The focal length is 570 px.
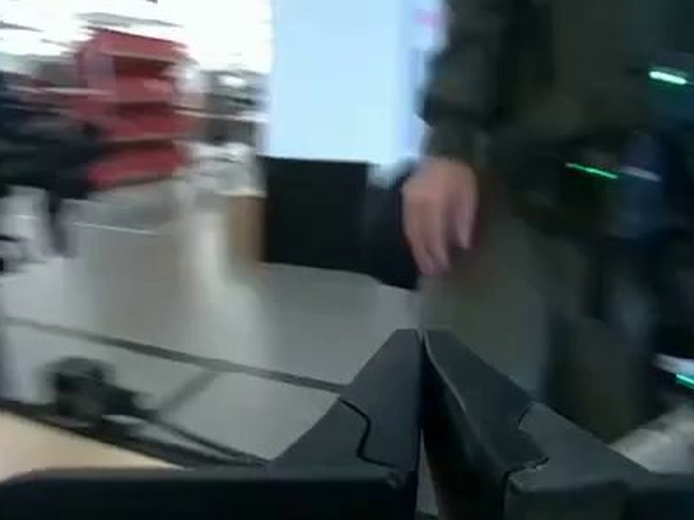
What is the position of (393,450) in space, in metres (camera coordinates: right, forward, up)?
(0.005, 0.062, -0.021)

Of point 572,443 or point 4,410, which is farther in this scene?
point 4,410

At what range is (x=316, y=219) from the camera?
10.934 feet

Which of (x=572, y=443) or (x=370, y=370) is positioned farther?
(x=370, y=370)

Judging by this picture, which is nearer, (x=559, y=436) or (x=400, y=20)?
(x=559, y=436)

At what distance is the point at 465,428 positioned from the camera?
7.3cm

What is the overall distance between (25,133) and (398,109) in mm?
2444

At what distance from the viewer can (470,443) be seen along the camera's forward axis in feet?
0.23

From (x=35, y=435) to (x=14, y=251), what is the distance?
0.50m

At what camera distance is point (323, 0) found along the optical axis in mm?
3046

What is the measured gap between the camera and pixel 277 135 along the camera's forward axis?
3315 mm

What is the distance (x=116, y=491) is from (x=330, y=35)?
10.756ft

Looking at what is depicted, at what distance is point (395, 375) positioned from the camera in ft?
0.27

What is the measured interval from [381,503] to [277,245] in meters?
3.45

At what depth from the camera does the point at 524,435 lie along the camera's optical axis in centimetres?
6.4

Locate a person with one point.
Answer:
(510, 202)

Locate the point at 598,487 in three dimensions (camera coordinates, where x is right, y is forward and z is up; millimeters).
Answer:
(19, 42, -17)

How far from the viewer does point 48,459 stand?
0.43 meters
